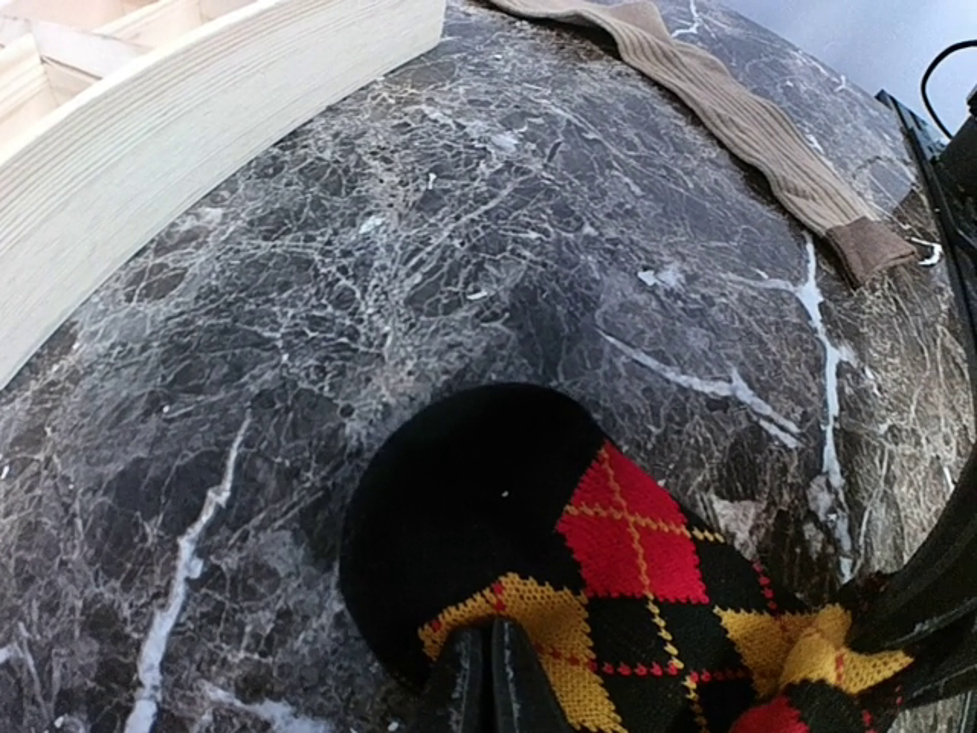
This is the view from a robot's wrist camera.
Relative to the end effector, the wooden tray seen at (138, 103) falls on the left.
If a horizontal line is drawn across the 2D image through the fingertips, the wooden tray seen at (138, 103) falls above it.
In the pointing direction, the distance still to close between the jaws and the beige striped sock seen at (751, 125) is 206 millimetres.
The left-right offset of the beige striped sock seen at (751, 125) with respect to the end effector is 146 millimetres to the right.
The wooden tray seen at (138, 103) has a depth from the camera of 103 millimetres.
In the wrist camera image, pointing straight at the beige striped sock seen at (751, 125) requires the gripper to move up.
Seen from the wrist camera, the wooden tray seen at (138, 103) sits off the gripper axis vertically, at 107 millimetres up.
